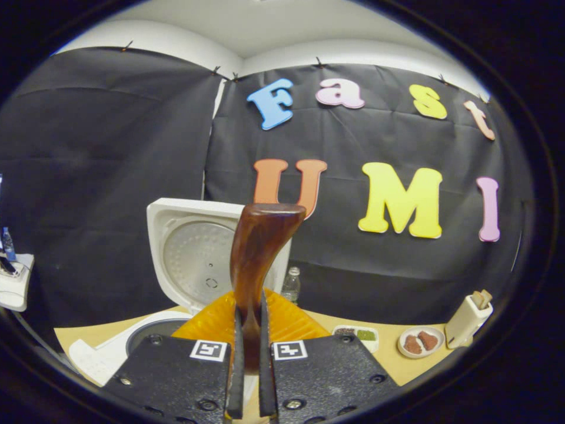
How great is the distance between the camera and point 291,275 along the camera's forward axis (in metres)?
0.536

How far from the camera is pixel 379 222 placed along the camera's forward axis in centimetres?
66.2

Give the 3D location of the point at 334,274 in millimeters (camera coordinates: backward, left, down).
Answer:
(-694, -214, 272)

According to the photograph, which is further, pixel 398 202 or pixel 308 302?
pixel 308 302

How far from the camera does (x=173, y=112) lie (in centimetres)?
65.2

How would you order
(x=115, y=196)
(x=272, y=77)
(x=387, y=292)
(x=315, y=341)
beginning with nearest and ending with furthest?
(x=315, y=341) → (x=115, y=196) → (x=387, y=292) → (x=272, y=77)

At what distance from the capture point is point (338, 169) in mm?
714

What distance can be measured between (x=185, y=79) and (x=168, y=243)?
99.3 cm

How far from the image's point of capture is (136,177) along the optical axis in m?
0.585

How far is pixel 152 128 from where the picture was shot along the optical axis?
59.5 cm

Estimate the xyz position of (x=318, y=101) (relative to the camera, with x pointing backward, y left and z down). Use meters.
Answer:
(-0.725, -0.194, -0.573)

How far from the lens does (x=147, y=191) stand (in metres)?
0.624

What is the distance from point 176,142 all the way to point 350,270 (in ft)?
3.103

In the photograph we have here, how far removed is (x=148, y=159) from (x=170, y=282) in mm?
650

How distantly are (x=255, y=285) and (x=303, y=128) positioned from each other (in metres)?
0.809

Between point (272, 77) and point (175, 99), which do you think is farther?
point (272, 77)

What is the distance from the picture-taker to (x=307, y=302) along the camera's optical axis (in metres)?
0.718

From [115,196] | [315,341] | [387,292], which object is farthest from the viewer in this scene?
[387,292]

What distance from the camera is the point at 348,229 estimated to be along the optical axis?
69.5 centimetres

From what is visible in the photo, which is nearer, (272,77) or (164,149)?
(164,149)

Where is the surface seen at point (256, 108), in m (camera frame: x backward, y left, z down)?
(-0.810, 0.102, -0.589)

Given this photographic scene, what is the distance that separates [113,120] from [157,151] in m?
0.287

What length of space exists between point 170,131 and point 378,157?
2.923 ft
